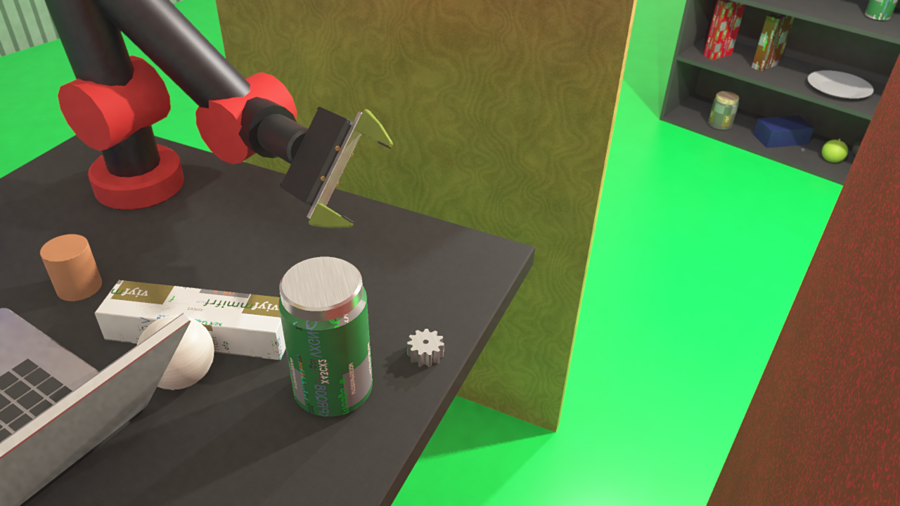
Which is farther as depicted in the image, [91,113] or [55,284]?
[91,113]

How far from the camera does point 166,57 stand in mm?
810

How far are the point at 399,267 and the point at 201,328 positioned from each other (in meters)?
0.234

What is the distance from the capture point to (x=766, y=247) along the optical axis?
1.977m

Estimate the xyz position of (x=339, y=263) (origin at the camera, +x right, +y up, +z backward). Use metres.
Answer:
(-0.092, -0.009, -0.615)

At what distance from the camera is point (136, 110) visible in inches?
32.92

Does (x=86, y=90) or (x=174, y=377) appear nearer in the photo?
(x=174, y=377)

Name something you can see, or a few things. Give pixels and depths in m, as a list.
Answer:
- jar (326, 335): 0.587 m
- cylinder (71, 267): 0.741 m

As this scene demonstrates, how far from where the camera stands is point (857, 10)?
209.6 cm

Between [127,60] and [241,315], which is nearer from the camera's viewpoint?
[241,315]

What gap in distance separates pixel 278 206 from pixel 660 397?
100.2cm

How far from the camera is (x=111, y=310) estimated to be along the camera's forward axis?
0.702 metres

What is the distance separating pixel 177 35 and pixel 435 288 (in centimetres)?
39.5

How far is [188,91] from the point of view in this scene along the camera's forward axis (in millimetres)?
841

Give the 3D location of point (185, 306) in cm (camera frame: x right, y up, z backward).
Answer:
(-25.4, -5.1, -70.9)

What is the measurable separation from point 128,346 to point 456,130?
0.622 m

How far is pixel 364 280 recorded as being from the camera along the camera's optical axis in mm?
801

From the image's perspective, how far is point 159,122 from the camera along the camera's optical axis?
2.428 m
